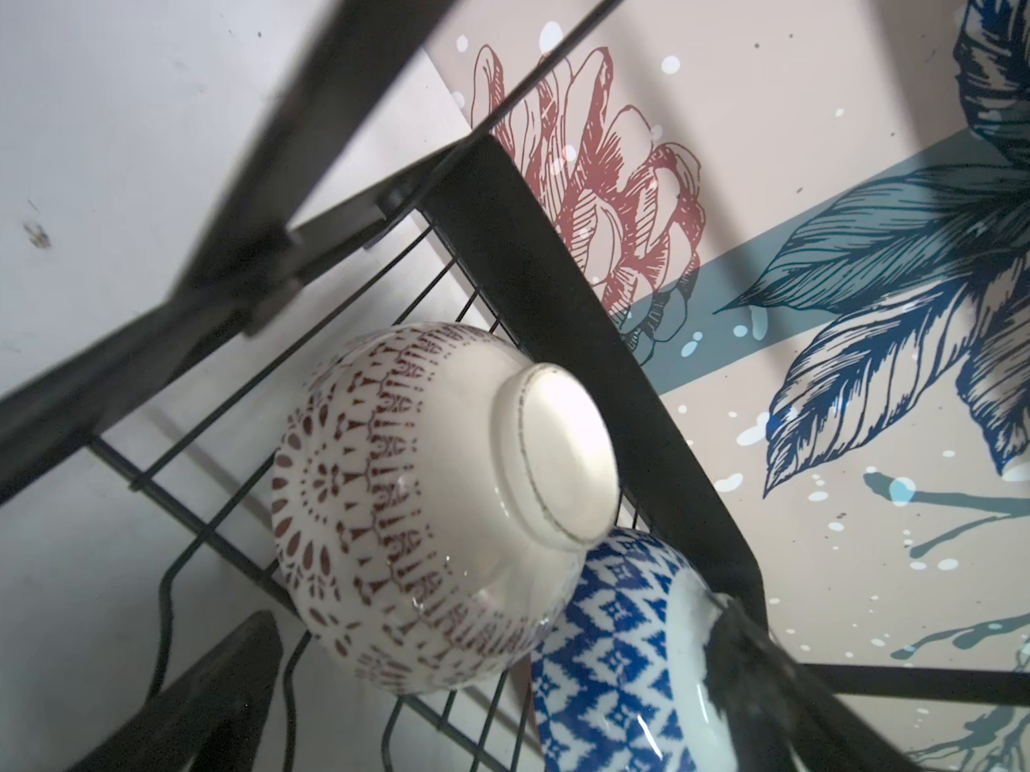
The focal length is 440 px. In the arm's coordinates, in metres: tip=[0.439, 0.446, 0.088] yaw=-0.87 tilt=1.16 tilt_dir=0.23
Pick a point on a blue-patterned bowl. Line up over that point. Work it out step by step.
Blue-patterned bowl: pixel (622, 705)
Spot straight below the gripper: (442, 632)
Gap right in the picture ≈ 0.082 m
Gap up in the picture ≈ -0.021 m
Picture right, in the arm's axes = (cos(yaw), sin(yaw)) = (cos(-0.87), sin(-0.87)) = (0.645, -0.764)
Picture up, in the arm's axes = (-sin(yaw), cos(yaw)) = (0.764, 0.645)
Move = gap right × picture right + gap up × picture up = 0.082 × (0.645, -0.764) + (-0.021) × (0.764, 0.645) = (0.037, -0.076) m
Goal = tip + move = (0.439, 0.446) + (0.037, -0.076) = (0.476, 0.370) m
Distance to move = √(0.037² + (-0.076)²) = 0.085 m
Already lined up (within 0.02 m)? 0.085 ≥ 0.02, so no
